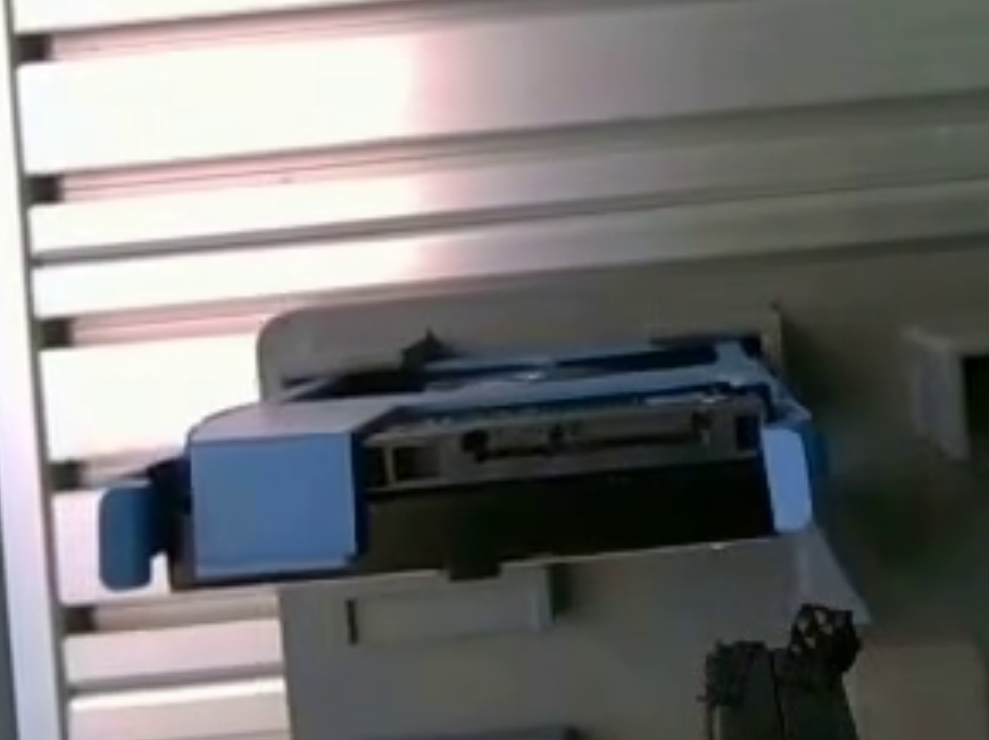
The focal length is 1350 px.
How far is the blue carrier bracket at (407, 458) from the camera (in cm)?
22.4
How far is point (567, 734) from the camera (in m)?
0.360
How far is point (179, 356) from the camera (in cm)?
37.2
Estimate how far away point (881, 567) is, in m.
0.368
